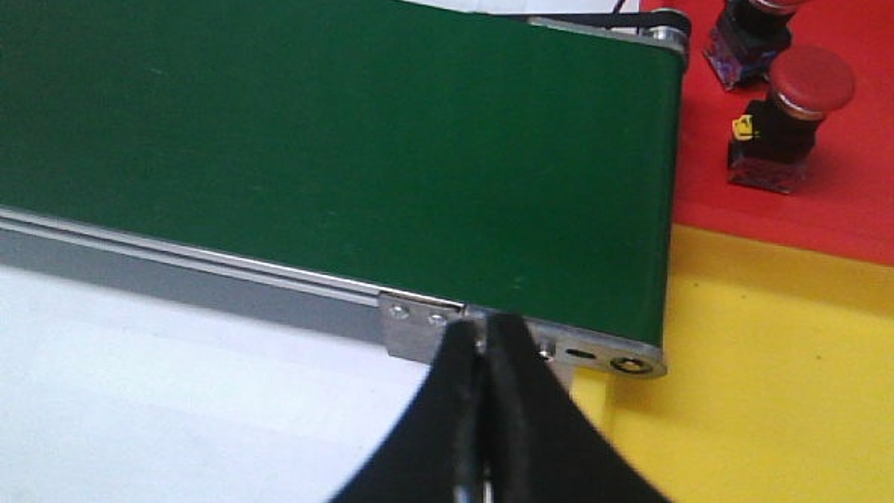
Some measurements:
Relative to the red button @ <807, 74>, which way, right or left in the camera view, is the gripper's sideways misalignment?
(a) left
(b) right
a

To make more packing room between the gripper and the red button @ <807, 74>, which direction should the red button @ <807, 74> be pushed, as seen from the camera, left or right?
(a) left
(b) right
b

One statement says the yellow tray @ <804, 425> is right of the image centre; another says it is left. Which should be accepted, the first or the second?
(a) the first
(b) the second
a

